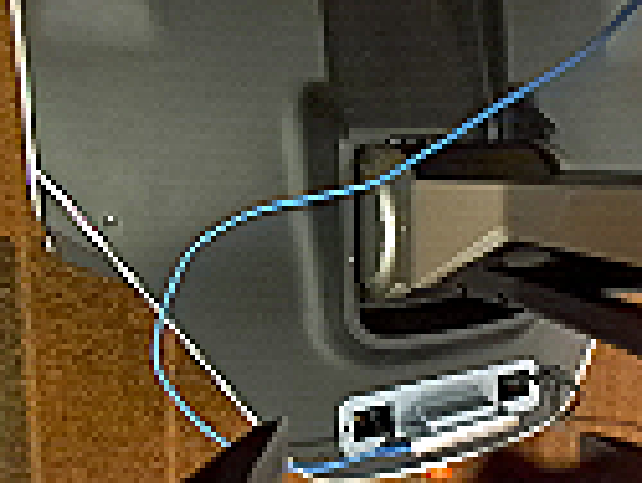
Tell me how far into the scene the surface at (x=238, y=254) sits, measured from the camera. In millimeters, please. No need to be exact. 374 mm
Say the depth of the surface at (x=305, y=182). In millimeters, please. No need to be exact. 377 mm
How much is the distance from the surface at (x=305, y=182) to the surface at (x=238, y=254) (millimeters)? No need to be exact. 78 mm
In terms of distance from the camera, does the surface at (x=182, y=166) exceed the surface at (x=541, y=120)? Reply YES or NO. NO
depth check: the surface at (x=259, y=213) vs the surface at (x=418, y=115), which is farther the surface at (x=418, y=115)
